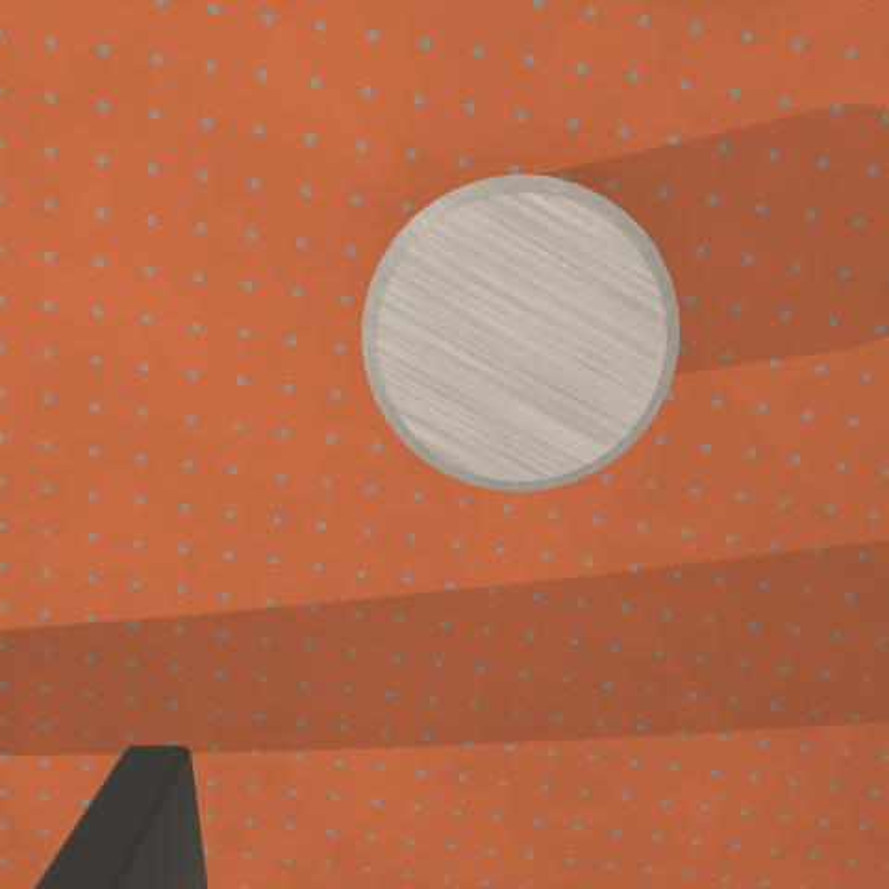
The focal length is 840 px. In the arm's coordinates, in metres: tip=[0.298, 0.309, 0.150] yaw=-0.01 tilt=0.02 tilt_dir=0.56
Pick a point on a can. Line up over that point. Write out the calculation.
Can: pixel (521, 332)
Spot straight below the gripper: (504, 402)
Error right in the picture ~ 0.000 m
Error up in the picture ~ 0.041 m
Picture right, in the arm's axes = (cos(yaw), sin(yaw)) = (cos(-0.01), sin(-0.01)) = (1.000, -0.010)
Picture up, in the arm's axes = (-sin(yaw), cos(yaw)) = (0.010, 1.000)
Move = error right * picture right + error up * picture up = 0.000 * (1.000, -0.010) + 0.041 * (0.010, 1.000) = (0.000, 0.041) m
Target = tip + move = (0.298, 0.309) + (0.000, 0.041) = (0.298, 0.350) m
Distance to move = sqrt(0.000**2 + 0.041**2) = 0.041 m
Lined up before the move (within 0.02 m)? 0.041 >= 0.02, so no
